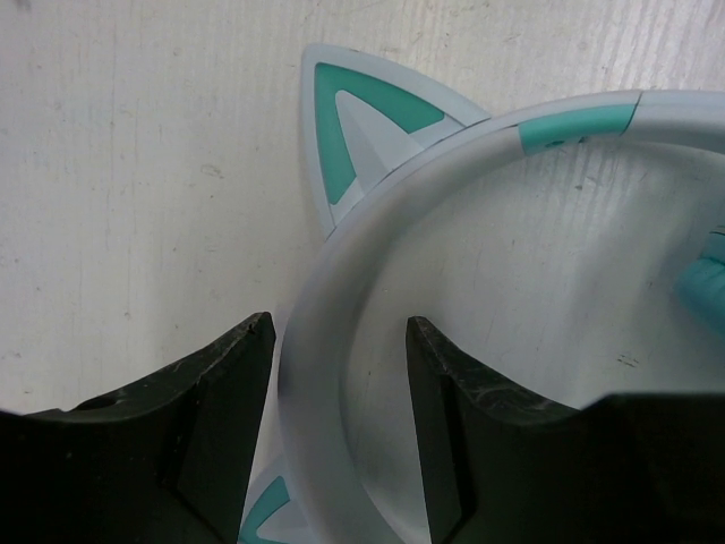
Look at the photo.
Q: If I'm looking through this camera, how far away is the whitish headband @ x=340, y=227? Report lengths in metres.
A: 0.119 m, roughly.
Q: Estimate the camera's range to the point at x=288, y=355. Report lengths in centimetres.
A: Maybe 14.5 cm.
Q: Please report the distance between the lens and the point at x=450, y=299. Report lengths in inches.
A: 5.8 in.
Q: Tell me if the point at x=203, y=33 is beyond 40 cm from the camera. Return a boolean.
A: false
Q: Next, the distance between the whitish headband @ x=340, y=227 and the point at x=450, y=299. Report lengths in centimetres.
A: Close to 5.0 cm.
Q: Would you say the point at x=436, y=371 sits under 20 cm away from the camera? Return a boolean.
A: true
